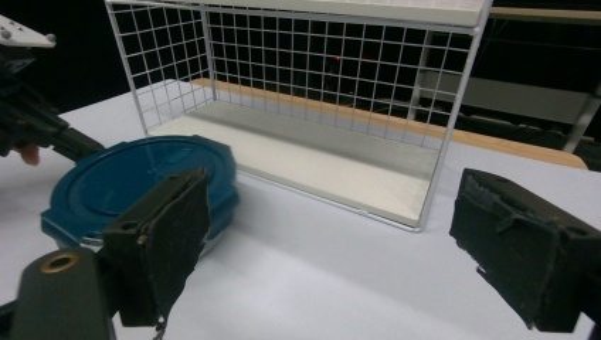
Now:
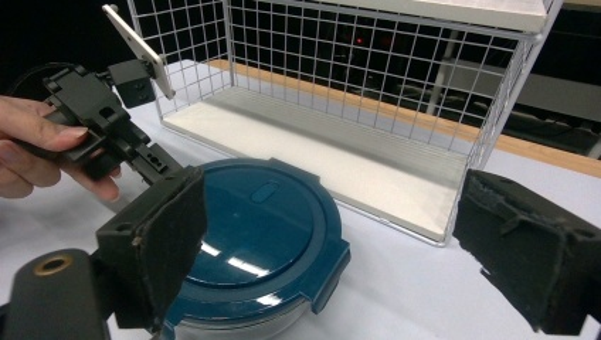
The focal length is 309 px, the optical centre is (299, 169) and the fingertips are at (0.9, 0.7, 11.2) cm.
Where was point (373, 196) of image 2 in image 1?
[351, 190]
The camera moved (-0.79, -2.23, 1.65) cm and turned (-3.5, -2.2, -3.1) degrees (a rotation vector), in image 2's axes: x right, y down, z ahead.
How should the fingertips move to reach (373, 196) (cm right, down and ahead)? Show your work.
In image 1: (351, 190)
Lens distortion: small
Without the rotation = (351, 190) rotated by (3.5, 2.2, 3.1) degrees = (362, 174)
Shift in y = 174 - 196 = -22 px
Pixels from centre = 174 - 169 = 5 px
Depth = (focal length * move down - pixels from centre * move ahead) / shift = (309 * (-2.23) - 5 * 1.65) / (-22) = (-689.07 - 8.25) / (-22) = -697.32 / (-22) = 31.7 cm
Right of the camera = (x - centre x) * depth / focal length = (373 - 299) * 31.7 / 309 = 7.6 cm
Down from the camera = (y - centre y) * depth / focal length = (196 - 169) * 31.7 / 309 = 2.8 cm
From the fingertips = (right, down, depth) - fingertips = (7.6, 2.8, 31.7) - (0.9, 0.7, 11.2) = (6.7, 2.1, 20.5) cm
Between the fingers? no
